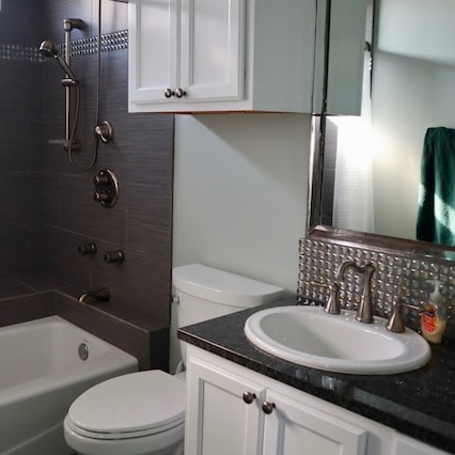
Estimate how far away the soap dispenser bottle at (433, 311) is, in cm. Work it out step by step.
Edge pixels: (433, 279), (433, 343)
True span: about 18.0 cm
Apparent span = 343 - 279 = 64 px
Focal length: about 620 px
Distance from the camera = focal length * true span / apparent span = 620 * 18.0 / 64 = 174.4 cm
